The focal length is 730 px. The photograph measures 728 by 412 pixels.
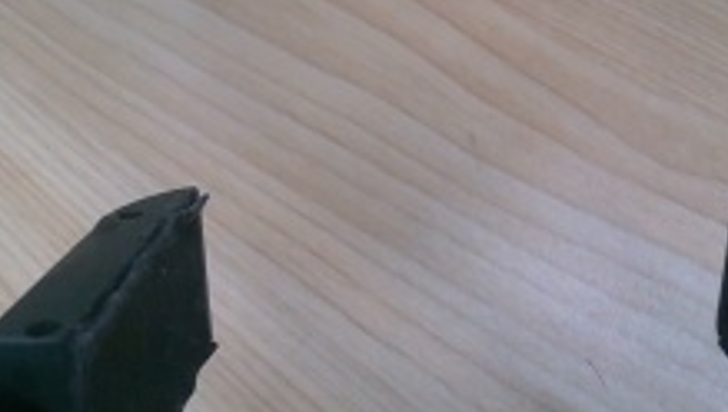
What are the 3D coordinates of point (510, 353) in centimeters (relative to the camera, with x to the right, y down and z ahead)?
(2.7, 2.7, 13.2)

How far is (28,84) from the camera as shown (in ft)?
0.55

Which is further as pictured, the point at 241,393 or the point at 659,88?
the point at 659,88

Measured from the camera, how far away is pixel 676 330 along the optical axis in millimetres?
133

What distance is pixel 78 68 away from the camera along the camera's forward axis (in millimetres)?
169

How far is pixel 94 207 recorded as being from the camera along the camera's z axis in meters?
0.15

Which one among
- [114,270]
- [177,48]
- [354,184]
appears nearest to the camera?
[114,270]

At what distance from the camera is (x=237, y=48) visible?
171 millimetres

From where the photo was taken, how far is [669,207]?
0.14 meters

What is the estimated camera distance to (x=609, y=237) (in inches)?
5.61

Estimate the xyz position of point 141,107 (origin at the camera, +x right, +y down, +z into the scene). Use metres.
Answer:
(-0.049, -0.022, 0.163)

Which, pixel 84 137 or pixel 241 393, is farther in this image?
pixel 84 137

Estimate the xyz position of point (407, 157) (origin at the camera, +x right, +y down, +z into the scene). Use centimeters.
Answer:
(0.9, -1.0, 15.4)

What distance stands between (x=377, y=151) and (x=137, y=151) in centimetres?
5.1

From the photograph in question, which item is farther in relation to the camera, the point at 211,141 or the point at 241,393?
the point at 211,141

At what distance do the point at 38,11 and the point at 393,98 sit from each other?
91 mm

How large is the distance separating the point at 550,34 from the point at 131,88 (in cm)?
9.8

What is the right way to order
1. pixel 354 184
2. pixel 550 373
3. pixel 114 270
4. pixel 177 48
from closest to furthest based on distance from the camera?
pixel 114 270 → pixel 550 373 → pixel 354 184 → pixel 177 48

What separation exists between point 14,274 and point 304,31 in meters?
0.08

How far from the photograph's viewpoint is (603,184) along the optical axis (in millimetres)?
148

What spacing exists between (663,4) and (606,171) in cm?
5.3

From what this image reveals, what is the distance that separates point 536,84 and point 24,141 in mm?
113

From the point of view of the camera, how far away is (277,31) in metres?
0.17
